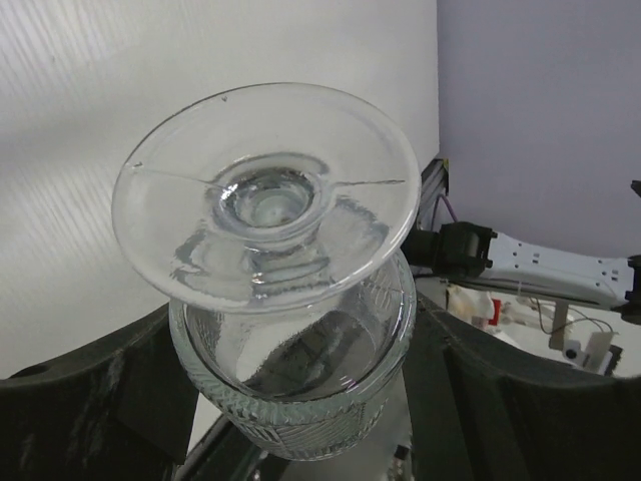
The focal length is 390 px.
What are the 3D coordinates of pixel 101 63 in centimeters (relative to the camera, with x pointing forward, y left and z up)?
(21.8, 12.4, 10.2)

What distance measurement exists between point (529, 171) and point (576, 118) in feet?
0.412

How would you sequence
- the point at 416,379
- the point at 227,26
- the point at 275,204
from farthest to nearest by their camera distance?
the point at 227,26 → the point at 416,379 → the point at 275,204

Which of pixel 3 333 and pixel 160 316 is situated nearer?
pixel 160 316

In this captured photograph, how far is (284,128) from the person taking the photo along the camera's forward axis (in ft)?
0.355

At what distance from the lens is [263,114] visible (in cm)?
11.1

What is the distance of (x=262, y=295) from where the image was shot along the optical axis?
84 mm

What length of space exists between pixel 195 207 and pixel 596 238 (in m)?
0.915

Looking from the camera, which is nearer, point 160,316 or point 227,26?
point 160,316

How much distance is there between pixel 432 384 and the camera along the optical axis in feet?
0.350

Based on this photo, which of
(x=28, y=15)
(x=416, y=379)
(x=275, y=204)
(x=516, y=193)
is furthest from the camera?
(x=516, y=193)

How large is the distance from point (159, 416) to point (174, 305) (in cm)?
3.1

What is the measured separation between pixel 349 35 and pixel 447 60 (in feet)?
1.311

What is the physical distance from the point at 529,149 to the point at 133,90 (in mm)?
759

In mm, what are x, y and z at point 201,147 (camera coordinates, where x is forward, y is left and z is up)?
(105, 33, 26)

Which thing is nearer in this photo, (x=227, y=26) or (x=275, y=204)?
(x=275, y=204)

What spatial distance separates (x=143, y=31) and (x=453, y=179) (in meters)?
0.764

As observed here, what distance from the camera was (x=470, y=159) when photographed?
33.21 inches

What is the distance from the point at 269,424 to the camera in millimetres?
100

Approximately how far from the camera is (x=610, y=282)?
54.8cm

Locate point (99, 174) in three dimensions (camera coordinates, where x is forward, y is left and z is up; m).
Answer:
(0.225, 0.130, 0.041)

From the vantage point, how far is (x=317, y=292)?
0.085m

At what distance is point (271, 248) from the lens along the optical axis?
0.090 meters
